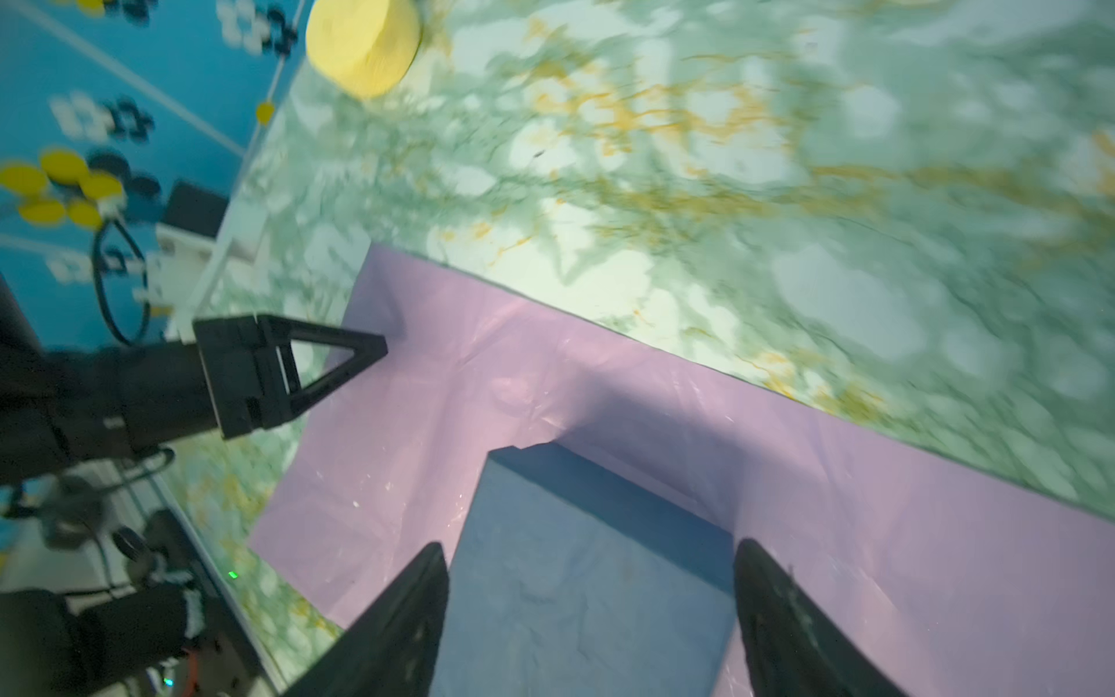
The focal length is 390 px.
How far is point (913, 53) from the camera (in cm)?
22.5
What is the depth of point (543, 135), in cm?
30.1
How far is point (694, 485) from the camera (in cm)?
23.5
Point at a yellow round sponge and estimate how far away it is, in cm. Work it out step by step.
Pixel: (362, 35)
Opposite edges: (306, 49), (416, 49)
Apparent size = 416 - 306 = 110 px
True size ≈ 10.1 cm
Depth = focal length · true size / apparent size = 390 · 10.1 / 110 = 35.8 cm
